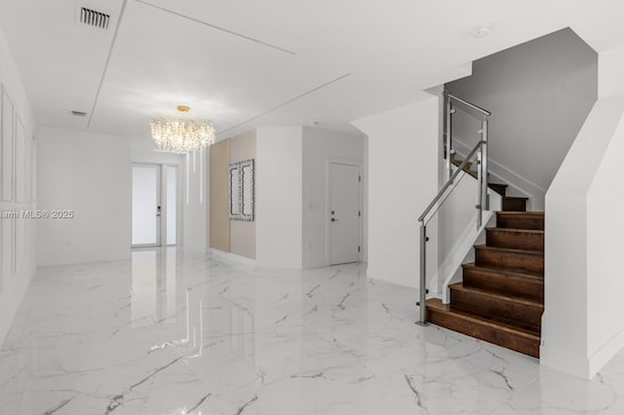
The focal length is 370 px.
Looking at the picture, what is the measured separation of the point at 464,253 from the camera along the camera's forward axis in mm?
3890

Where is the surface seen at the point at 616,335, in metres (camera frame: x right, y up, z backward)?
(2.36, -1.00, -2.95)

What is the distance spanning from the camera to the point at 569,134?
502 centimetres

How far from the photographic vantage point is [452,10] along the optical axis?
2.73 m

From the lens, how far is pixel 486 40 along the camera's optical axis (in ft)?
10.5

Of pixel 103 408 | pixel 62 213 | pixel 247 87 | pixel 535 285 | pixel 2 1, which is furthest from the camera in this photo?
pixel 62 213

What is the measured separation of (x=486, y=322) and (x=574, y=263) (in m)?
0.87

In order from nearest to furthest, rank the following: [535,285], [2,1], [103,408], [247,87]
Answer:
[103,408]
[2,1]
[535,285]
[247,87]

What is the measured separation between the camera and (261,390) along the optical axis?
2207 millimetres

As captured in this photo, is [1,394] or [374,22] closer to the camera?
[1,394]

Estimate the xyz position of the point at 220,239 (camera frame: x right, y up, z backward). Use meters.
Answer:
(-2.04, -0.71, -7.94)

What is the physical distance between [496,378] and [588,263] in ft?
3.25

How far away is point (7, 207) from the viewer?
3215mm

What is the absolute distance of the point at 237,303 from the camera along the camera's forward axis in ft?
13.7

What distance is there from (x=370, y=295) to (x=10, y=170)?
4126 mm

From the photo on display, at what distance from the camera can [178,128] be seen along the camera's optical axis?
18.0 ft

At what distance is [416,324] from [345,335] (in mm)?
783

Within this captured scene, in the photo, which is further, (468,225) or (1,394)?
(468,225)

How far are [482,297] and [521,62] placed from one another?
152 inches

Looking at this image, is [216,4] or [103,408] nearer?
[103,408]

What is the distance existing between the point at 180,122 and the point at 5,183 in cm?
276

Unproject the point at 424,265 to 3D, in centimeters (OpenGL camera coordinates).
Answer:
(108, -56, -356)

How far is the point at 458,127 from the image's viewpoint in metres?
5.29
